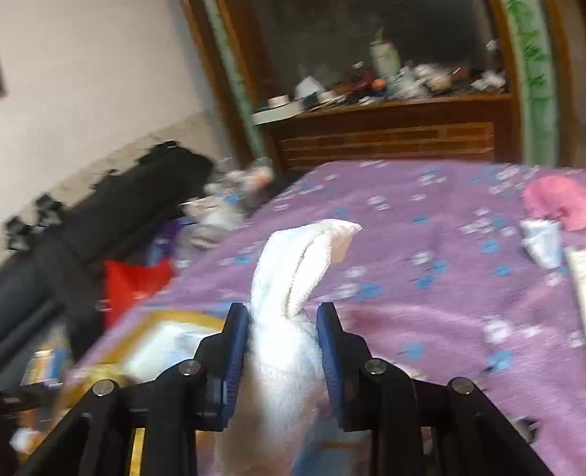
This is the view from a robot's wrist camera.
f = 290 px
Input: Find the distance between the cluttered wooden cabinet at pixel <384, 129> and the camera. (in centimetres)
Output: 110.2 cm
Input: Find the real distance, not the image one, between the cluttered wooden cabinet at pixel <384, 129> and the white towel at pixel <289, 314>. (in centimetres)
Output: 115.4 cm
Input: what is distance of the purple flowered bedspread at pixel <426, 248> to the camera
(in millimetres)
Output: 378 mm
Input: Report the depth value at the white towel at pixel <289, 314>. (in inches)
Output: 4.8 in
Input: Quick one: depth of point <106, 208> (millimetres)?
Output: 1074 mm
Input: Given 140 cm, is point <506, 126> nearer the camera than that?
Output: Yes
